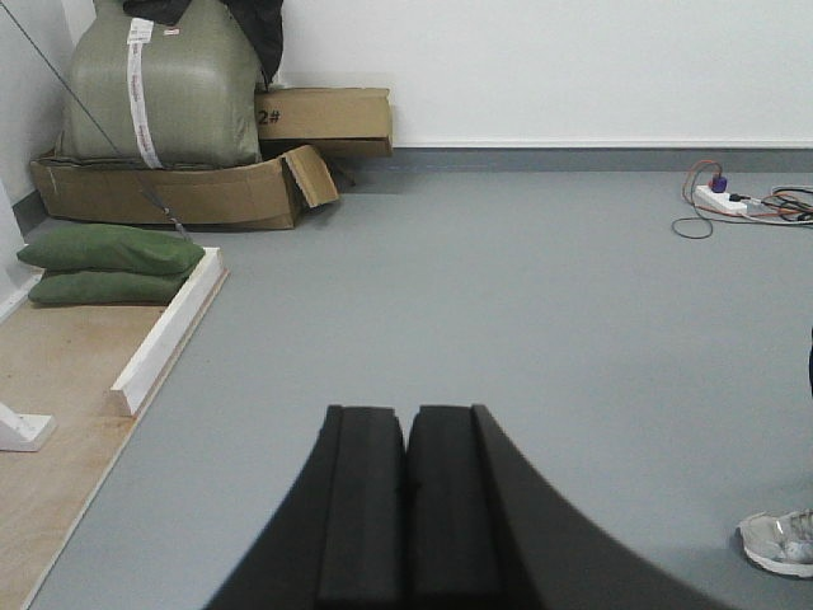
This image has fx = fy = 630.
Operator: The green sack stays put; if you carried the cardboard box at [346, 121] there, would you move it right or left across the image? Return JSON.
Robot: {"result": "left"}
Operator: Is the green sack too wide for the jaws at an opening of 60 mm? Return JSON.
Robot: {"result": true}
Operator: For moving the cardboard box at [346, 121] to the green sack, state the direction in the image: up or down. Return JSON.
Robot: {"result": "down"}
